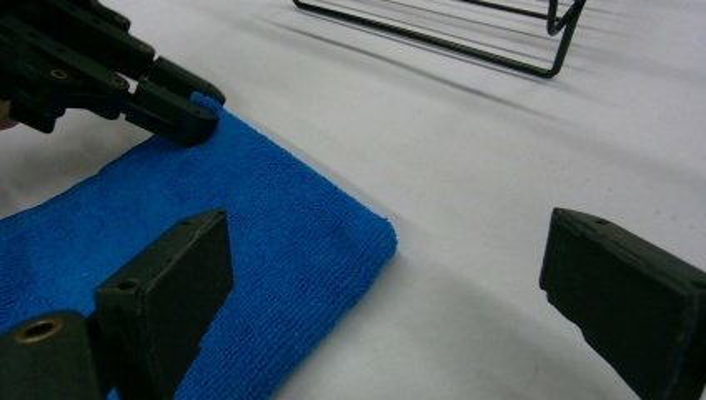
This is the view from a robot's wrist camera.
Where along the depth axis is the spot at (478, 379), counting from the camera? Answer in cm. 11.8 centimeters
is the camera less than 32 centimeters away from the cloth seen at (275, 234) Yes
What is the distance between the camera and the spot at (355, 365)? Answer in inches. 5.0 inches
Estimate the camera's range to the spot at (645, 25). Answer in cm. 19.8 centimeters
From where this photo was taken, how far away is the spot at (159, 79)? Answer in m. 0.192 meters
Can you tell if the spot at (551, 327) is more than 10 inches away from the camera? No
